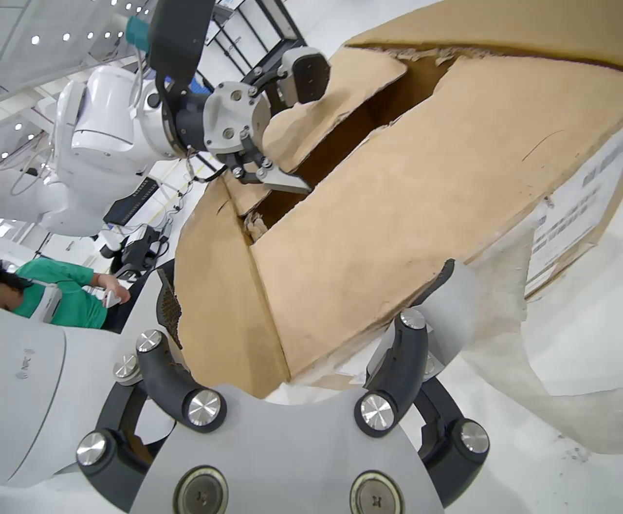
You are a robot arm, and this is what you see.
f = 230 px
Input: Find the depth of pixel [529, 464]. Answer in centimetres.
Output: around 14.1 centimetres
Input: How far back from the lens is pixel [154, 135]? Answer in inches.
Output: around 9.2 inches
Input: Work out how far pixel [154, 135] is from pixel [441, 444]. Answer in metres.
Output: around 0.306 metres
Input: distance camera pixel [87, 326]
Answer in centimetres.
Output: around 90.5 centimetres
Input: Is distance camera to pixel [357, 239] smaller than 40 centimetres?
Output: yes
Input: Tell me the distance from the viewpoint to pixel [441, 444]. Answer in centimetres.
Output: around 6.2 centimetres
